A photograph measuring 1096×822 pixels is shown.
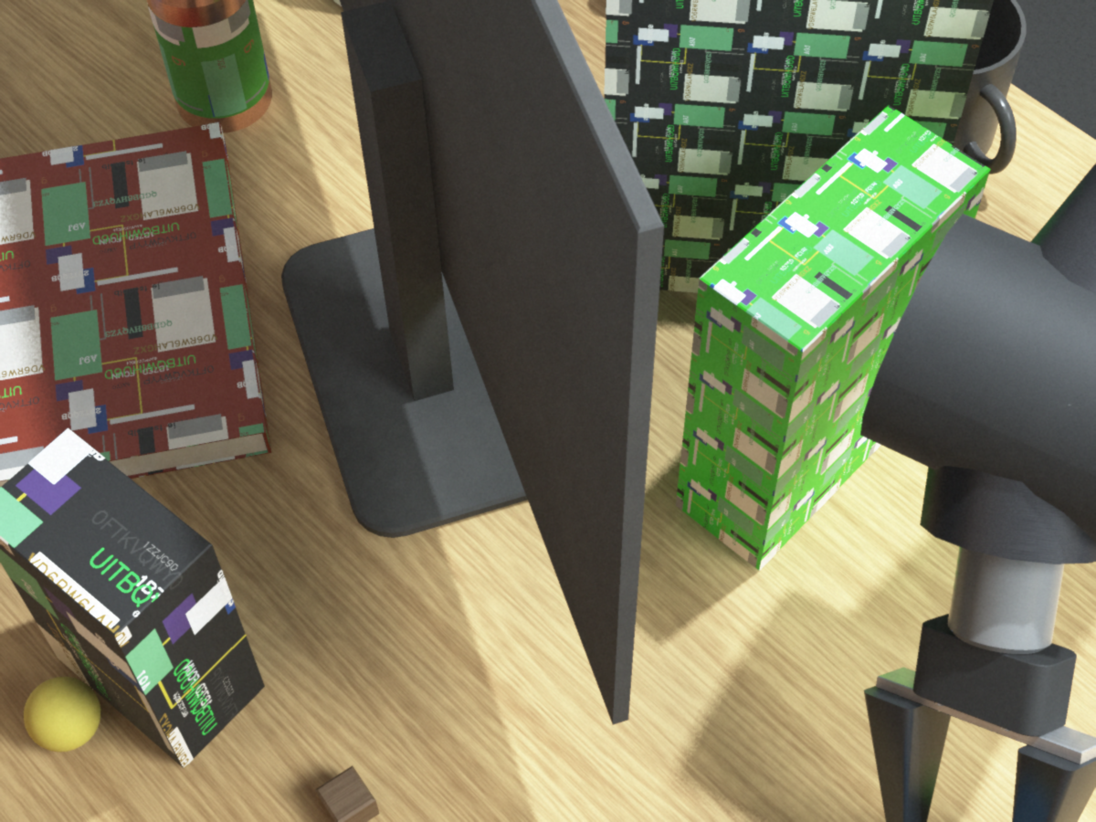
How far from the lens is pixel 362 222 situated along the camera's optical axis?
3.722 ft

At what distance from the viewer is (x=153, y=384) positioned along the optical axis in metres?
1.040

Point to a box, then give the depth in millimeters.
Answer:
(811, 331), 813 millimeters

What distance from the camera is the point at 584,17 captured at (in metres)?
1.231

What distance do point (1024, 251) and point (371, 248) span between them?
0.490 m

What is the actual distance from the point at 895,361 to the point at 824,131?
272 mm

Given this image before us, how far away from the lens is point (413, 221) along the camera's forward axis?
909 mm

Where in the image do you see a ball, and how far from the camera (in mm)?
(62,714), 913 mm

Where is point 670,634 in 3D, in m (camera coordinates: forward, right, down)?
(0.975, 0.069, 0.125)

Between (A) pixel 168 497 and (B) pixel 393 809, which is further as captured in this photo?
(A) pixel 168 497

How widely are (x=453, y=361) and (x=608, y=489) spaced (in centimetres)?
41.4

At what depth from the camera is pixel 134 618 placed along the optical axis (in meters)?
0.799

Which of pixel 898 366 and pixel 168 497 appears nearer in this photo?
pixel 898 366

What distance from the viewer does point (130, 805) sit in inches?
36.43

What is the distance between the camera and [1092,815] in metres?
0.916

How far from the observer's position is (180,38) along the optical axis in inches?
43.45

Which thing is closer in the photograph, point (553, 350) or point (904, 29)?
point (553, 350)

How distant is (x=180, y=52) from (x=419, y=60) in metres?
0.346

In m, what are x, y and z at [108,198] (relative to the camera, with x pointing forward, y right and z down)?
(1.117, -0.282, -0.136)
